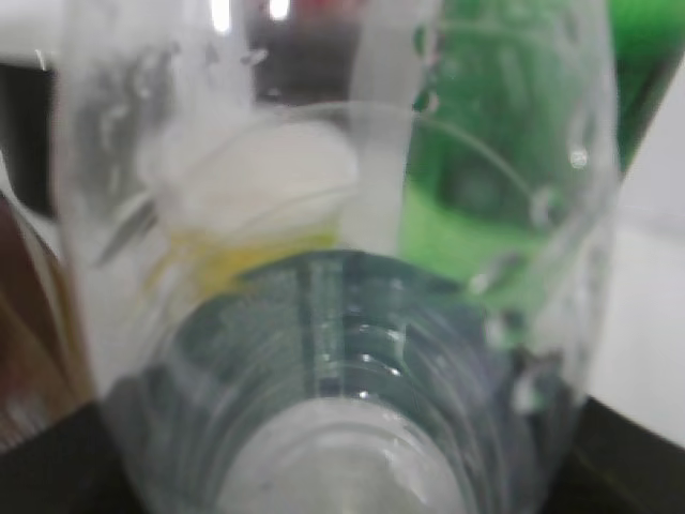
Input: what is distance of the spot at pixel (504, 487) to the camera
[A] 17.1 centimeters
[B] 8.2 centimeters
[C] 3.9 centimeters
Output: [B]
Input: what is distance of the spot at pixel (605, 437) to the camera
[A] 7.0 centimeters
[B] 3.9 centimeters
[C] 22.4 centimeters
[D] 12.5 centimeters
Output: [A]
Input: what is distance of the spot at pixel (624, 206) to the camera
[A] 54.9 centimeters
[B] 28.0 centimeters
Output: [B]
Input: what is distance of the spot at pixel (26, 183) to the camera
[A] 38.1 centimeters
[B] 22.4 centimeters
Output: [B]
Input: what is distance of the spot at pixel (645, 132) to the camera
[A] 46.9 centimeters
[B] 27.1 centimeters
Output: [B]
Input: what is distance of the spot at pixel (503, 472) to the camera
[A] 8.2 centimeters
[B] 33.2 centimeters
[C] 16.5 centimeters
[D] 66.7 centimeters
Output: [A]
